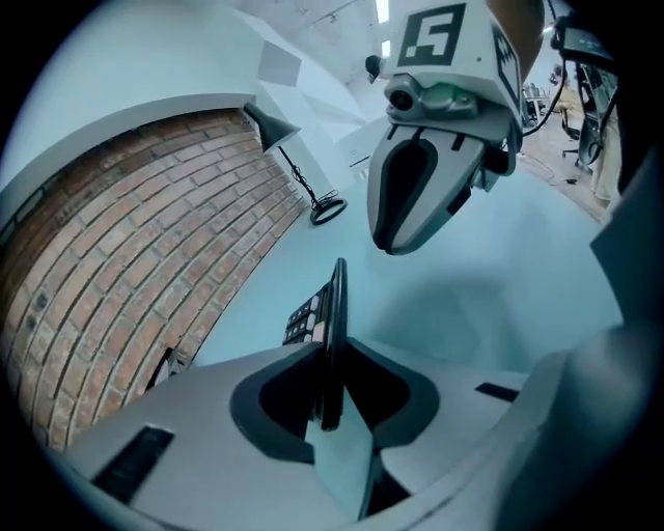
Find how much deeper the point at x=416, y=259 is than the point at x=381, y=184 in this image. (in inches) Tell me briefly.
About 3.2 in.
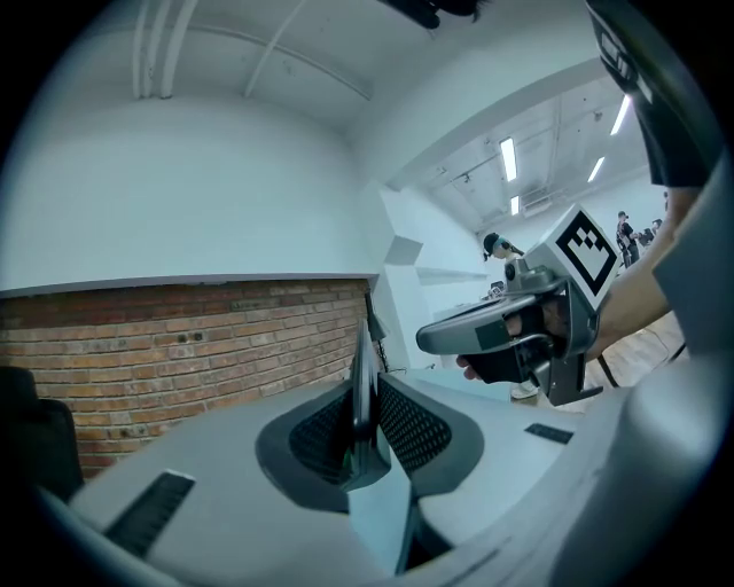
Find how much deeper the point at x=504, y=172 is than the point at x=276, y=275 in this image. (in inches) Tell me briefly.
About 66.5 in.
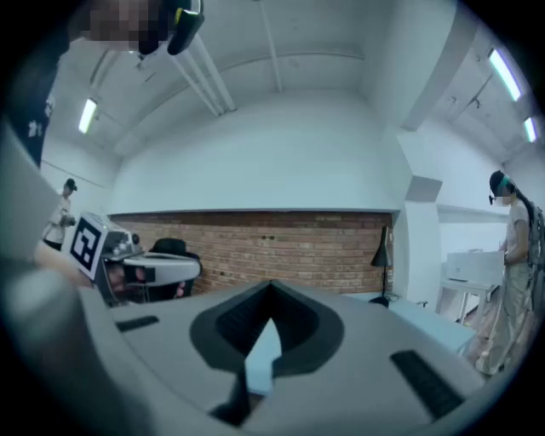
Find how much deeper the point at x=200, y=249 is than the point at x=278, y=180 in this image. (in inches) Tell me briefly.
About 6.4 in.
